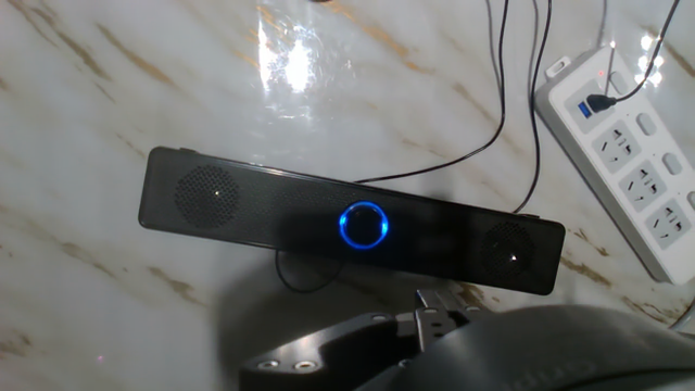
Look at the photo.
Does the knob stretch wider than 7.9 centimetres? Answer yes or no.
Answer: no
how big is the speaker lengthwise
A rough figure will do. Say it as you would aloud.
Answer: thirty-one centimetres
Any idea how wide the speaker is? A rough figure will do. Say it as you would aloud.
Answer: six centimetres
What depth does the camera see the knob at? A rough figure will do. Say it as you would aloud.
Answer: thirty-six centimetres
